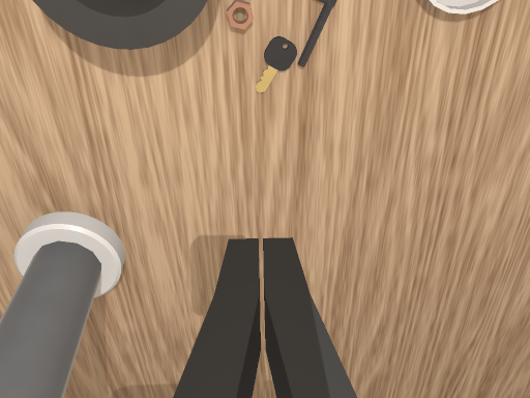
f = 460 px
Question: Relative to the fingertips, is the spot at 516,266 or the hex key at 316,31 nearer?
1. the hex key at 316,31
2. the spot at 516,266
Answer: 1. the hex key at 316,31

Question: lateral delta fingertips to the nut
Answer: Left 1.0cm.

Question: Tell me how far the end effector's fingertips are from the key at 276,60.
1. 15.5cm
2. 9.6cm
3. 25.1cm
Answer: 3. 25.1cm

